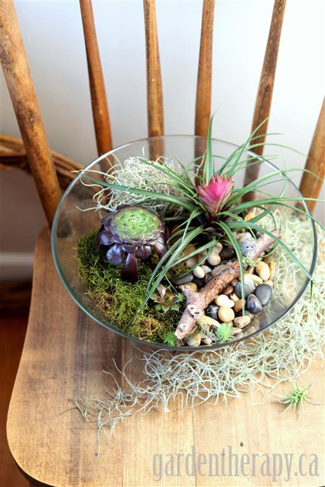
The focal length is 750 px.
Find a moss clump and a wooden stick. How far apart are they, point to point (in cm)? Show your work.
Moss clump: at (122, 295), depth ~ 82.1 cm
Wooden stick: at (214, 288), depth ~ 83.4 cm
Difference across the image ~ 10.1 cm
Depth difference = 83.4 - 82.1 = 1.3 cm
Total distance = sqrt(difference across the image**2 + depth difference**2) = sqrt(10.1**2 + 1.3**2) = 10.2 cm
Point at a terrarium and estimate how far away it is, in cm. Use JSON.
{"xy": [183, 241], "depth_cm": 80.8}
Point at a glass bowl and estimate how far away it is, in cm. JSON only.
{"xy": [91, 220], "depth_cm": 91.1}
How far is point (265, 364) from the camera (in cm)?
89.0
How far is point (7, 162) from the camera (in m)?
1.048
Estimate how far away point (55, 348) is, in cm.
91.1
